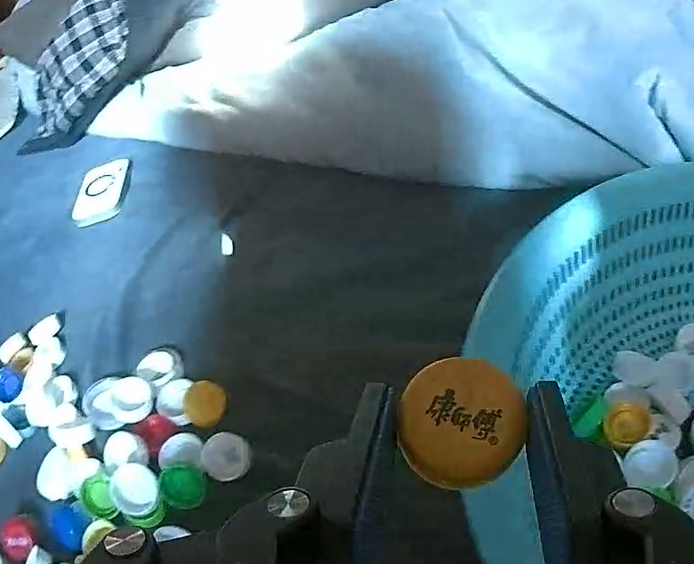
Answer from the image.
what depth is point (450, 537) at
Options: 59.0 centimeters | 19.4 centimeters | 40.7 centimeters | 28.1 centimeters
28.1 centimeters
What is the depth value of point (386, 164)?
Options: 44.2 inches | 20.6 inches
20.6 inches
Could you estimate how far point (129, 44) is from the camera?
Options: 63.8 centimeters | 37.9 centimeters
63.8 centimeters
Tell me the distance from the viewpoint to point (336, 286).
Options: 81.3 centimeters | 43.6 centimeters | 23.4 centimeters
43.6 centimeters
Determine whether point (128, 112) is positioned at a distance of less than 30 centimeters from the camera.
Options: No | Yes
No
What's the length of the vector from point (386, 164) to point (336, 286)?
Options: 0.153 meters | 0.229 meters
0.153 meters
